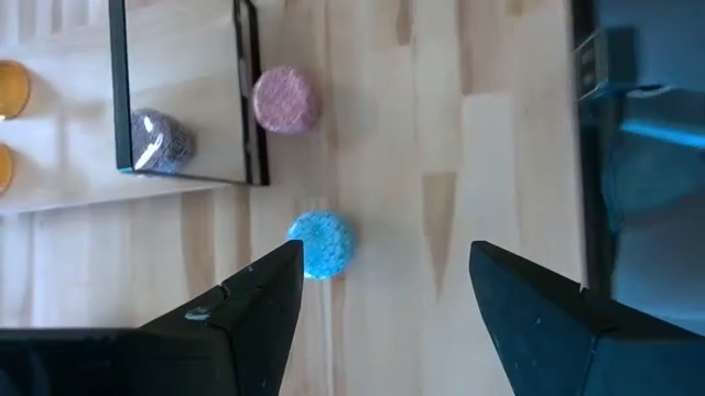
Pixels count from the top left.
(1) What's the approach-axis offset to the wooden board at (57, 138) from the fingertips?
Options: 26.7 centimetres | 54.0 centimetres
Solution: 26.7 centimetres
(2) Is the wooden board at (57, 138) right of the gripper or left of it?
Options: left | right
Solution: left
